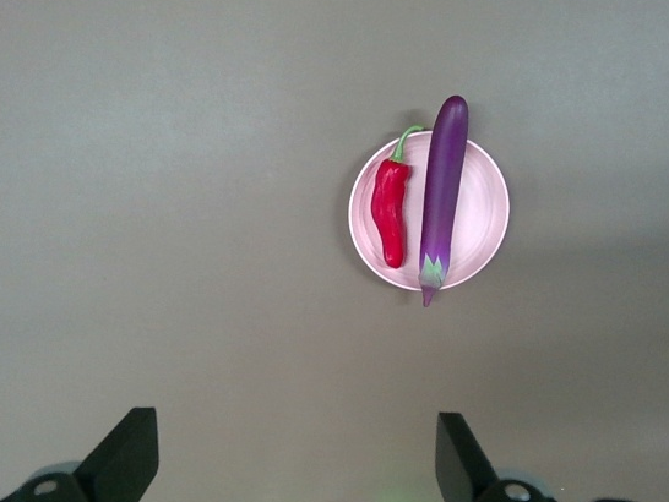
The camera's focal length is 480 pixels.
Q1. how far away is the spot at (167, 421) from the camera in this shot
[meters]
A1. 0.678 meters

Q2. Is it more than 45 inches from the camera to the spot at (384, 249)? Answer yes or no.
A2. No

